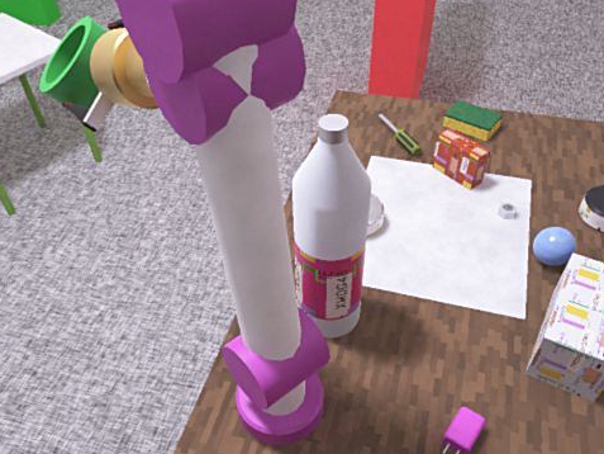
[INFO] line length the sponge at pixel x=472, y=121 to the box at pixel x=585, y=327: 51.5cm.
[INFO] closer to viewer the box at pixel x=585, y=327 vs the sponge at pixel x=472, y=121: The box.
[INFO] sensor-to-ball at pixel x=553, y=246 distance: 80.8cm.
